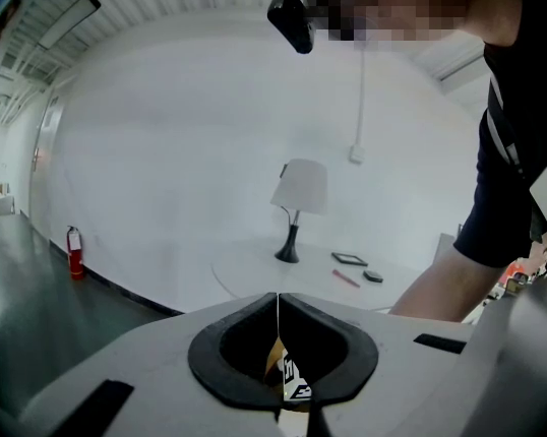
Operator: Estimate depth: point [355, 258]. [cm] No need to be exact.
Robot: It's about 71 centimetres away.
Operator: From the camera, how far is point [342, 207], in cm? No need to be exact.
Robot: Point [342, 207] sits about 86 centimetres away.
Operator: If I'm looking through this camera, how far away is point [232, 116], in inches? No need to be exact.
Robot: It's 30 inches away.
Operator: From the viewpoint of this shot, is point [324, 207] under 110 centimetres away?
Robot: Yep.
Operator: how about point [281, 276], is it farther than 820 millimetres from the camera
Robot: Nope.
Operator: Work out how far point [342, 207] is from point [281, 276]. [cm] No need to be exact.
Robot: Straight line: 61 centimetres.
